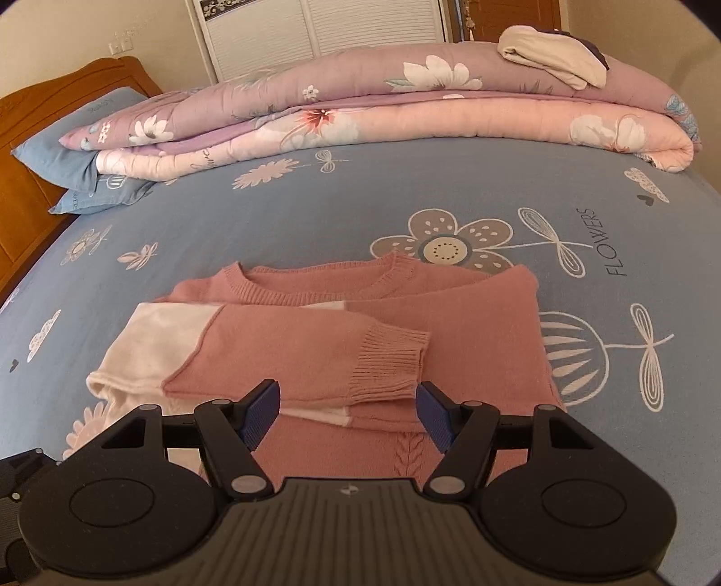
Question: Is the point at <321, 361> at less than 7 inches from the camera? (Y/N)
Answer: N

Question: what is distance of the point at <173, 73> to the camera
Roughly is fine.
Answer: about 60 inches

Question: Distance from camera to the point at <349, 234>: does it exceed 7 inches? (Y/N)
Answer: Y

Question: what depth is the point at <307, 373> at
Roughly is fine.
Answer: about 11 inches

